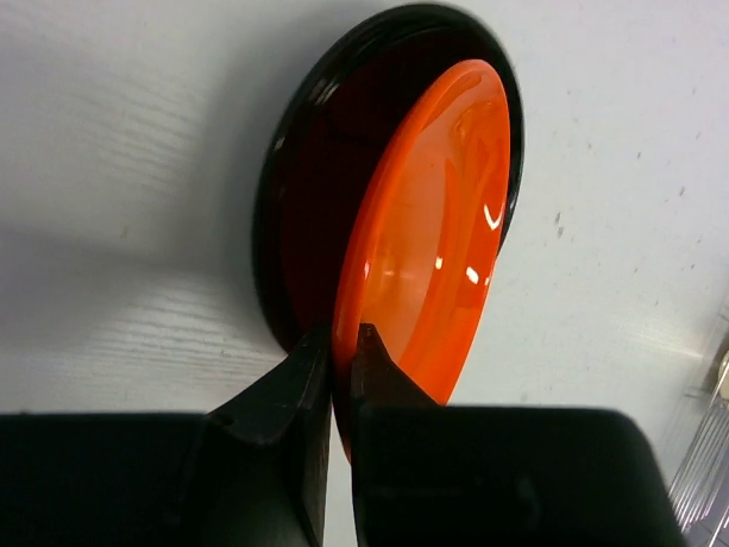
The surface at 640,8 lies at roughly 28.0 centimetres from the camera.
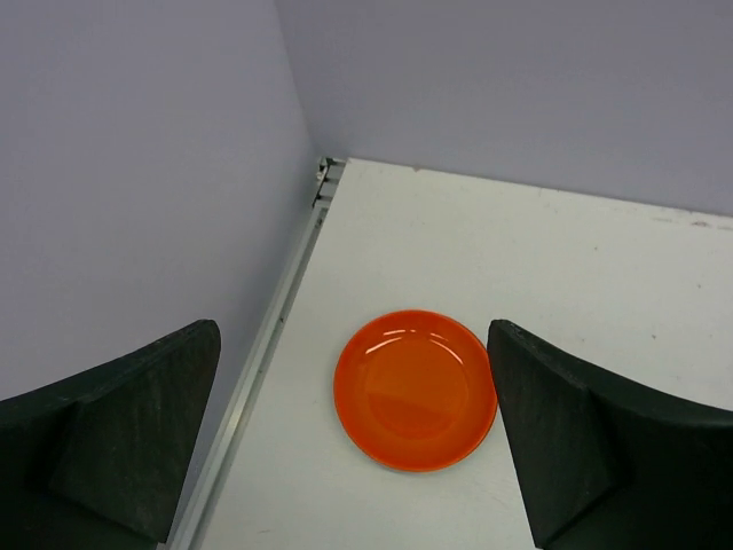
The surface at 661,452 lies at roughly 6.1 centimetres from the camera.
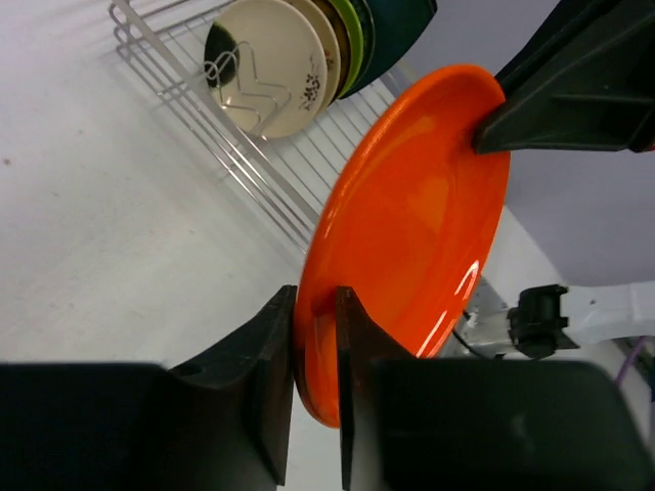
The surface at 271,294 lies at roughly 46.8 centimetres from the camera.
